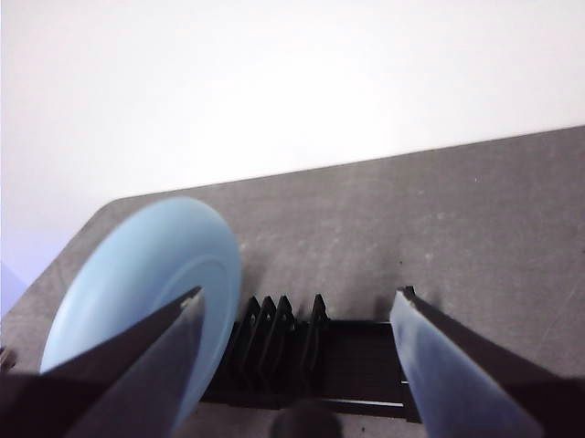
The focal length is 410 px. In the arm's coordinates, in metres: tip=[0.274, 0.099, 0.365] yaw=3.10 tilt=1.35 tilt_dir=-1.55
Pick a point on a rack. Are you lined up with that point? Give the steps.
Rack: at (366, 365)
Where the gripper would land if lowered vertically: below the picture
Gap right in the picture ≈ -0.014 m
Gap up in the picture ≈ 0.213 m
Picture right, in the arm's axes = (cos(yaw), sin(yaw)) = (cos(3.10), sin(3.10)) = (-0.999, 0.042)
Picture up, in the arm's axes = (-sin(yaw), cos(yaw)) = (-0.042, -0.999)
Move = gap right * picture right + gap up * picture up = -0.014 * (-0.999, 0.042) + 0.213 * (-0.042, -0.999) = (0.005, -0.213) m
Goal = tip + move = (0.274, 0.099) + (0.005, -0.213) = (0.279, -0.114) m
Length of the move = sqrt(0.005^2 + (-0.213)^2) = 0.213 m
Lined up (within 0.02 m)? 0.213 >= 0.02, so no
